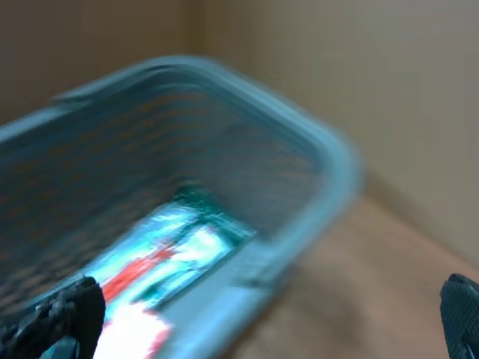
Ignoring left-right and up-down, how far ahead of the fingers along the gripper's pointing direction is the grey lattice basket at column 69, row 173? Close to 258 mm.
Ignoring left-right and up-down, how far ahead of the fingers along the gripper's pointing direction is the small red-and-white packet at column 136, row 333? Close to 153 mm.
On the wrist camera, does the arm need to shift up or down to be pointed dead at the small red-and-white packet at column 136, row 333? It has to go down to point at the small red-and-white packet at column 136, row 333.
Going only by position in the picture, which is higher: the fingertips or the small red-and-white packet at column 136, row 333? In the picture, the fingertips appear higher than the small red-and-white packet at column 136, row 333.
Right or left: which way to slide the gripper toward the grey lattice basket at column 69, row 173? Looks like left.
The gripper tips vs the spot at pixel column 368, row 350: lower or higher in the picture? In the picture, the gripper tips appear higher than the spot at pixel column 368, row 350.
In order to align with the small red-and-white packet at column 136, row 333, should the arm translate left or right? That's left.
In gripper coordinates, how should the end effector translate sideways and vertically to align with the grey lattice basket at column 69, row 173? Aligning the claw with the grey lattice basket at column 69, row 173 in the gripper frame takes 230 mm left and 81 mm down.
